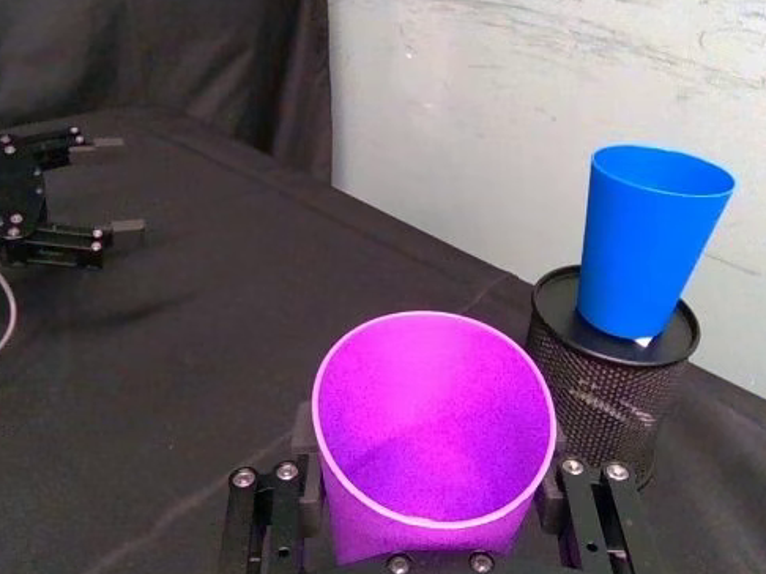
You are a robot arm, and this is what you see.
Along its longest axis, the blue cup located at (x=658, y=199) measures 9.4 centimetres.
